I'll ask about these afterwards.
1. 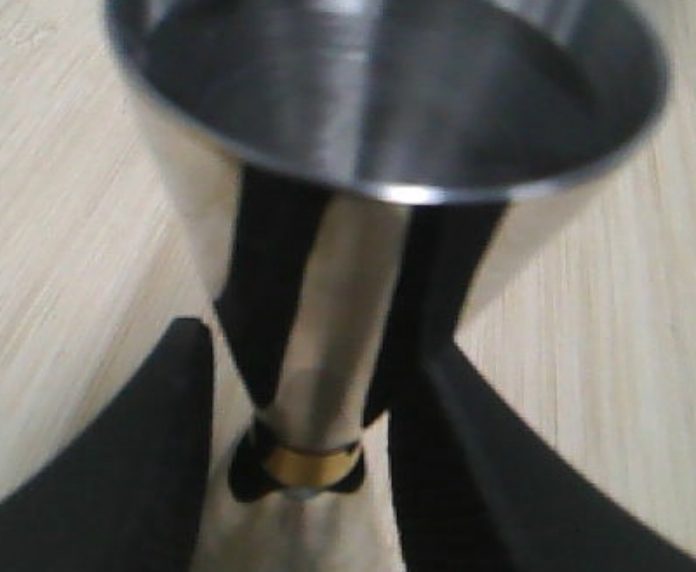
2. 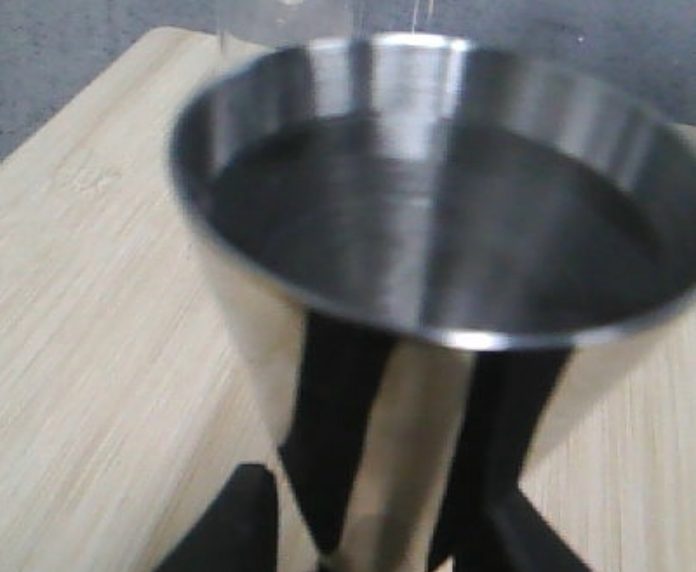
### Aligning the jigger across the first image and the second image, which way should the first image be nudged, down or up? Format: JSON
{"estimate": "down"}

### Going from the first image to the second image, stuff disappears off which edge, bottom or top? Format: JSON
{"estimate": "bottom"}

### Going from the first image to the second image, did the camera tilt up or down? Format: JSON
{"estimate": "up"}

